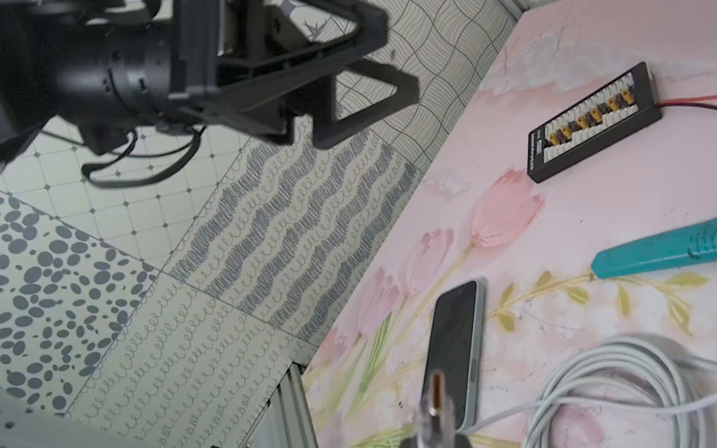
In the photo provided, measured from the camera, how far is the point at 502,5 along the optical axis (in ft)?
2.471

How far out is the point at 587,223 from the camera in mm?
376

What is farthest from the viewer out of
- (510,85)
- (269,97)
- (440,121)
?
(440,121)

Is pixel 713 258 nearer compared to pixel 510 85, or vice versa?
pixel 713 258

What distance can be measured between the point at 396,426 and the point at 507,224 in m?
0.242

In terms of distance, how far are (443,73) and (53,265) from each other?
25.72 inches

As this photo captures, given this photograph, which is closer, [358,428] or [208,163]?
[358,428]

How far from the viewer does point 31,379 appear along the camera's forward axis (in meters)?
0.702

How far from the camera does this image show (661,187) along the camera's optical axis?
32.6cm

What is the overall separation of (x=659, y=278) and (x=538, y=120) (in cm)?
28.0

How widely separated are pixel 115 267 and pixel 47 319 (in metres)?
0.106

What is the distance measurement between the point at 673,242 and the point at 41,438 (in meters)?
0.514

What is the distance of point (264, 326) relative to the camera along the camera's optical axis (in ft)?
2.531

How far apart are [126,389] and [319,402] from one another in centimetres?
31.0

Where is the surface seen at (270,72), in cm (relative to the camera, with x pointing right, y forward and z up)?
(-3.8, 20.6, 6.5)

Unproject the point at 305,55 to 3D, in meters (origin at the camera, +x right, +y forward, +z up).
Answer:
(-0.022, 0.203, 0.073)

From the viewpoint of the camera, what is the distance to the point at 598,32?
1.644ft

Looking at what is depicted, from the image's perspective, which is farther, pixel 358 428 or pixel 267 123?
pixel 358 428

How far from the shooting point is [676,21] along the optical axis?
0.397m

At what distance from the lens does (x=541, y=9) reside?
26.02 inches

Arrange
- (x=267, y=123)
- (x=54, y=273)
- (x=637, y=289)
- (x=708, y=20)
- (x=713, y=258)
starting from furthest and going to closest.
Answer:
(x=54, y=273)
(x=708, y=20)
(x=637, y=289)
(x=713, y=258)
(x=267, y=123)

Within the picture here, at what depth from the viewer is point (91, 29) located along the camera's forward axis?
0.263 metres

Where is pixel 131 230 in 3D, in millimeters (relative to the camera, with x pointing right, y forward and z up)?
(-318, 688, -7)
